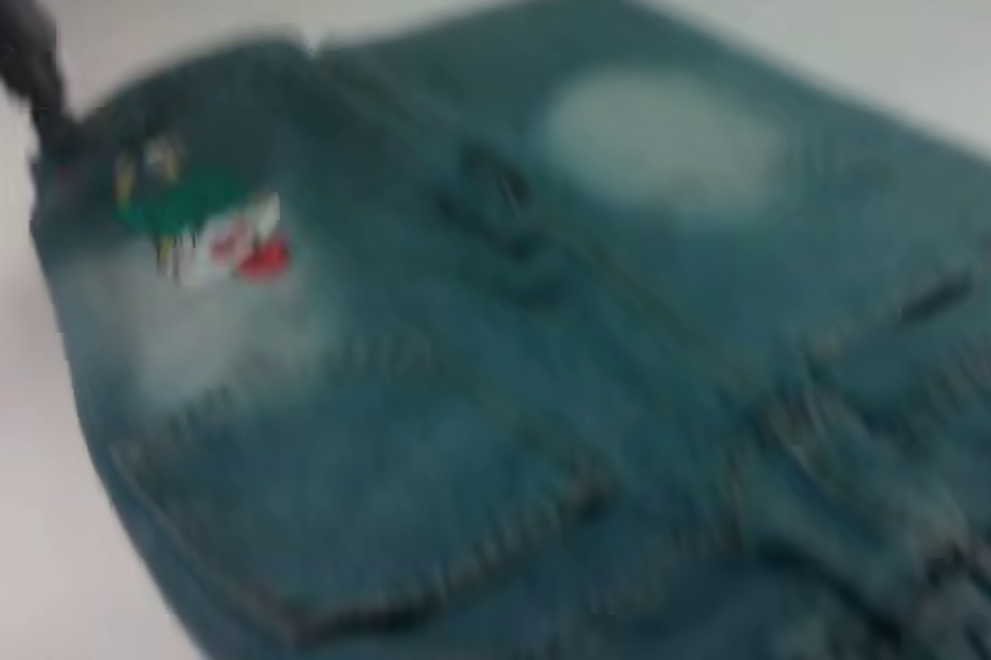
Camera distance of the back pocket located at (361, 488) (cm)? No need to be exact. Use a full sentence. Measured from the camera, the back pocket located at (361, 488) is 36 centimeters away.
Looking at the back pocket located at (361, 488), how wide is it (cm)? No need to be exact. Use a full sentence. The span of the back pocket located at (361, 488) from edge to edge is 11 centimeters.
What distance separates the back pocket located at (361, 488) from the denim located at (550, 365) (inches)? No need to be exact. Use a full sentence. The back pocket located at (361, 488) and the denim located at (550, 365) are 3 inches apart.
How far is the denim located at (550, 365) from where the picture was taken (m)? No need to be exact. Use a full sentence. The estimated depth of the denim located at (550, 365) from the camera is 0.40 meters.
